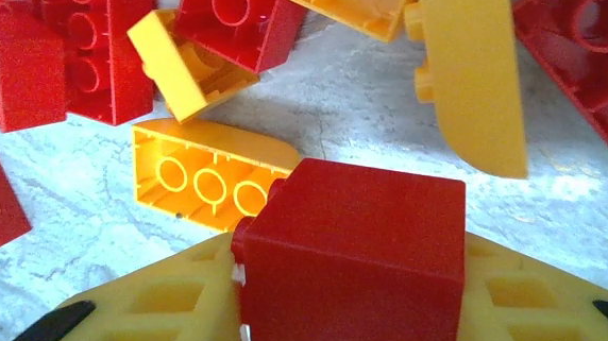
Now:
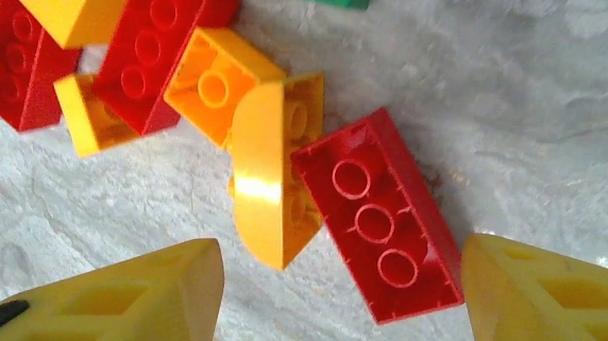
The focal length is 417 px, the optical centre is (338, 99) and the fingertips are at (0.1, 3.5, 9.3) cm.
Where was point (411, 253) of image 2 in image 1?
out of view
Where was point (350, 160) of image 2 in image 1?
out of view
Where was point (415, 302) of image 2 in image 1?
out of view
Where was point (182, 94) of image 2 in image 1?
out of view
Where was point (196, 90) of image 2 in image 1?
out of view
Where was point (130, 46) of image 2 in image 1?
out of view
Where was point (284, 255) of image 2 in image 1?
[524, 152]
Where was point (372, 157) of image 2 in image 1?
out of view
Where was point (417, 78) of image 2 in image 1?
out of view
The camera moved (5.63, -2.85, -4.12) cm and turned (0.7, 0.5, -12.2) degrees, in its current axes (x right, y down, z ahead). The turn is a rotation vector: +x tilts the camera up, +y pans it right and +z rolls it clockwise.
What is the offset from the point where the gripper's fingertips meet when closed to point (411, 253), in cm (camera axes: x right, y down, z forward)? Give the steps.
Same point in image 1: out of view, so can't triangulate
Estimated depth ≈ 13.2 cm
Right of the camera = (x - centre x) × depth / focal length = (411 - 338) × 13.2 / 417 = 2.3 cm
Down from the camera = (y - centre y) × depth / focal length = (253 - 99) × 13.2 / 417 = 4.9 cm
Offset = (right, down, depth) - fingertips = (2.3, 4.9, 13.2) - (0.1, 3.5, 9.3) = (2.2, 1.4, 3.9) cm
Is that point where the fingertips would close? no
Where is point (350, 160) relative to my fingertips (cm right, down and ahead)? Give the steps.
Same point in image 1: out of view, so can't triangulate
Estimated depth ≈ 13.3 cm
Right of the camera = (x - centre x) × depth / focal length = (350 - 338) × 13.3 / 417 = 0.4 cm
Down from the camera = (y - centre y) × depth / focal length = (160 - 99) × 13.3 / 417 = 1.9 cm
Offset = (right, down, depth) - fingertips = (0.4, 1.9, 13.3) - (0.1, 3.5, 9.3) = (0.3, -1.6, 4.0) cm
Is that point where the fingertips would close? no
